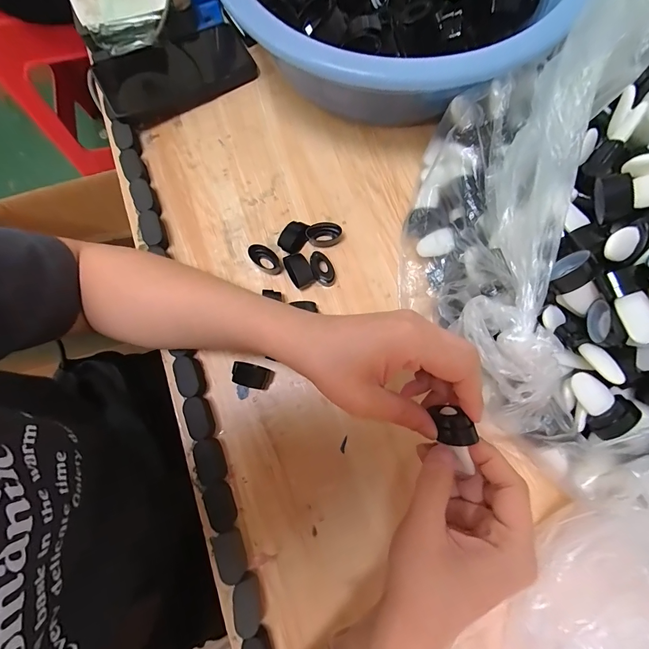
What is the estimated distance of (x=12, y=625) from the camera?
17.5 centimetres

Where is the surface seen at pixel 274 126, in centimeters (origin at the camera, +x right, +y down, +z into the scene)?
(-5.5, -22.1, 38.1)

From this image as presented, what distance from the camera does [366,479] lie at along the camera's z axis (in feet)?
0.964

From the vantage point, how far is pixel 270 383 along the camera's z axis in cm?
31.4

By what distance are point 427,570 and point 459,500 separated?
5.7 centimetres

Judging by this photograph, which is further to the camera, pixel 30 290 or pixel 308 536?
pixel 308 536

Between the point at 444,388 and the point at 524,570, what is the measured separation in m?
0.103

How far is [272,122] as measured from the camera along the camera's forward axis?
0.383 m

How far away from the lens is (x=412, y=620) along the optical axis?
0.597ft

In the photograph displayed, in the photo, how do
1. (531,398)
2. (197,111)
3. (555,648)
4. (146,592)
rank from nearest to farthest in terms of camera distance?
(531,398)
(555,648)
(146,592)
(197,111)

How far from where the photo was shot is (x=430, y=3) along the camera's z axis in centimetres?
34.2

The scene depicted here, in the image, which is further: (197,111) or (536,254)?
(197,111)

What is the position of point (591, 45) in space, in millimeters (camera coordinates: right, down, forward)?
(183, -191, 234)

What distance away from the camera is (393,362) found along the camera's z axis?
19.3cm

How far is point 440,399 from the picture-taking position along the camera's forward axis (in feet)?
0.764

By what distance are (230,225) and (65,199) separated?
59.6cm

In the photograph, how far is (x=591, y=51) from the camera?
0.759ft

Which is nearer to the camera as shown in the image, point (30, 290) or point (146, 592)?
point (30, 290)

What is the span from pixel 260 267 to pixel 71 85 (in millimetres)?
1312

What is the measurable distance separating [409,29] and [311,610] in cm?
54.6

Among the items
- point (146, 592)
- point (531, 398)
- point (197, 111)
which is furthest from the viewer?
point (197, 111)

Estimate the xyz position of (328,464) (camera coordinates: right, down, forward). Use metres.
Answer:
(0.003, 0.123, 0.301)

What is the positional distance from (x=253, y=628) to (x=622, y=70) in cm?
49.6
